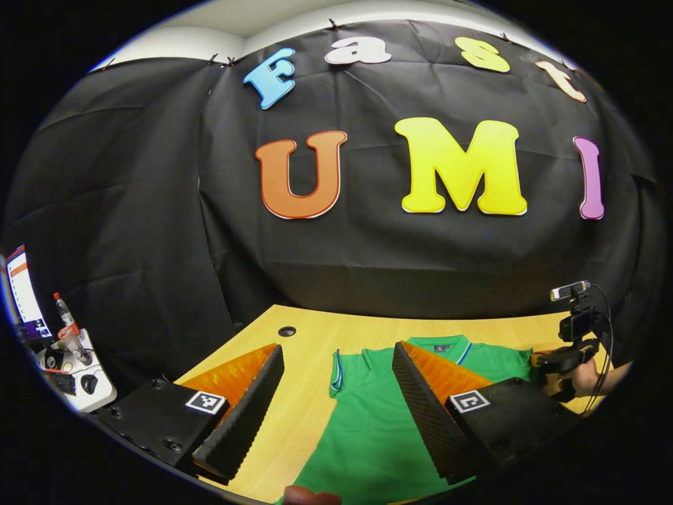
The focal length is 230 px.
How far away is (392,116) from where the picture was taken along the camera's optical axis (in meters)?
0.49

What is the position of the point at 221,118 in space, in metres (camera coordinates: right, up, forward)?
(-0.429, 0.570, 0.612)

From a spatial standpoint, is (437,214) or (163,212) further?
(163,212)

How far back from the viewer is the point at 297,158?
0.61 meters

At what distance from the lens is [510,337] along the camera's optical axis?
40.3 cm

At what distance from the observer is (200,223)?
2.289 feet

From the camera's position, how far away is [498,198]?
0.44 meters

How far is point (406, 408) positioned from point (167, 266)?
2.625 ft

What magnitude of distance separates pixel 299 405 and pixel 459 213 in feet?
1.94

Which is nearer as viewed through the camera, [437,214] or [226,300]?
[437,214]

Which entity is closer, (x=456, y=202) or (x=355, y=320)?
(x=456, y=202)

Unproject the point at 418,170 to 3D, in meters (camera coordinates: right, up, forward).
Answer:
(0.203, 0.233, 0.501)

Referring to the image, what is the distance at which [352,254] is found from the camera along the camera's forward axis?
614mm

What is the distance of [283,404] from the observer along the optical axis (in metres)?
0.31

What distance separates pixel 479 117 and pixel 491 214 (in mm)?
304

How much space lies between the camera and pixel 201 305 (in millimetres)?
699

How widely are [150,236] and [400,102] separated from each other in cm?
88.6
